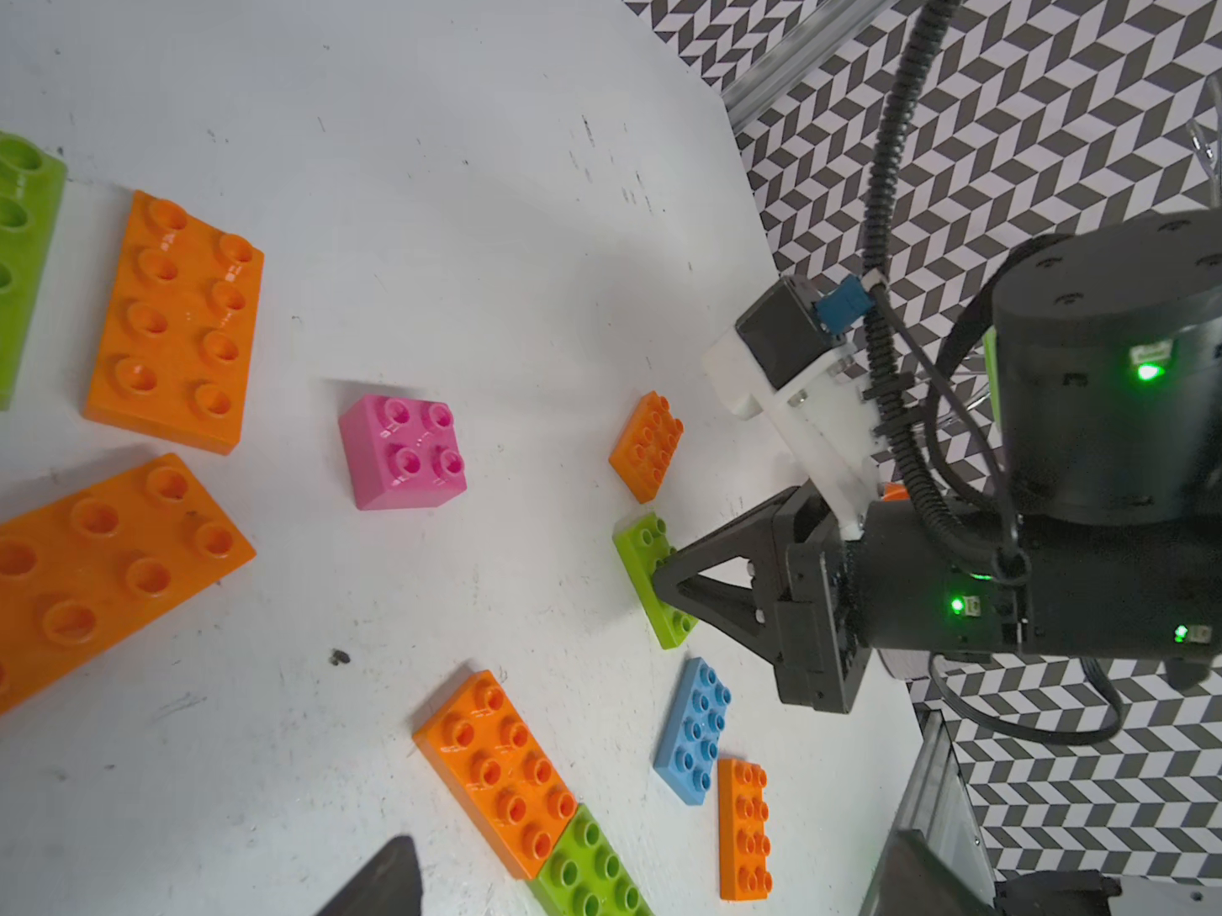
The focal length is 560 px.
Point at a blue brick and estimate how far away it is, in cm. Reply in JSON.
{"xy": [690, 743], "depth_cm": 28.4}
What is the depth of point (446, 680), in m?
0.20
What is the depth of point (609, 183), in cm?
38.2
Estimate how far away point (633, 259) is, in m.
0.38
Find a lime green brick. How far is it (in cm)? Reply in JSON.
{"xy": [584, 886], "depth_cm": 21.1}
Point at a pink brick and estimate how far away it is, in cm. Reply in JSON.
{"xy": [399, 434], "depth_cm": 18.9}
